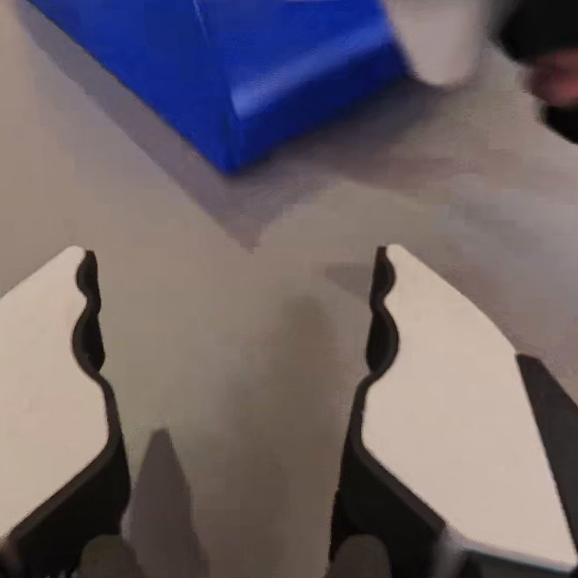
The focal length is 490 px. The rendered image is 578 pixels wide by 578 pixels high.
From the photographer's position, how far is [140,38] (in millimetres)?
221

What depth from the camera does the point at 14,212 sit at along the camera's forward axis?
231 mm

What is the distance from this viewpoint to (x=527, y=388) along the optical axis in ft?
0.28

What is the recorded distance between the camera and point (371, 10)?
332mm

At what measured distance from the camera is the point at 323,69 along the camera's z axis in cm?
22.2

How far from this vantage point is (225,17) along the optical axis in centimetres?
32.8

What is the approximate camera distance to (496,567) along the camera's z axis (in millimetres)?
61

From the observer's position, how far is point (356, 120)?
28.4 centimetres

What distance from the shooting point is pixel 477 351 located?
9.3 cm
